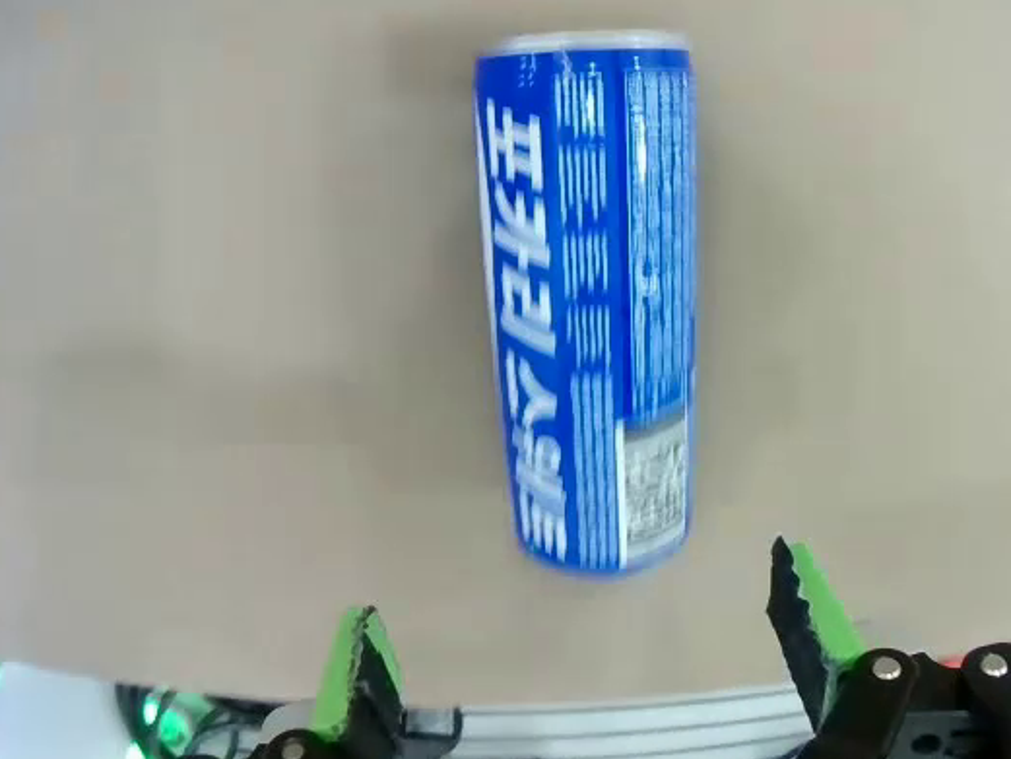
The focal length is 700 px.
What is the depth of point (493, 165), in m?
0.15
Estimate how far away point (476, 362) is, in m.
0.21
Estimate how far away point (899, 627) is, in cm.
29.5
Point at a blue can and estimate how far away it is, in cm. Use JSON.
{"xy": [585, 115], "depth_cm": 13.6}
